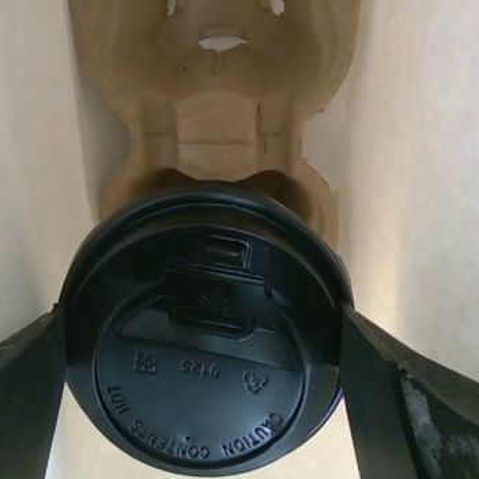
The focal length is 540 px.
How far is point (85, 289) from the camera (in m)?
0.145
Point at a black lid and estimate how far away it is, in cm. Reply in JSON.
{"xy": [203, 298], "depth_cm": 14.5}
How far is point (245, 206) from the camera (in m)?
0.146
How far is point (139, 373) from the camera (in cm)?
15.0
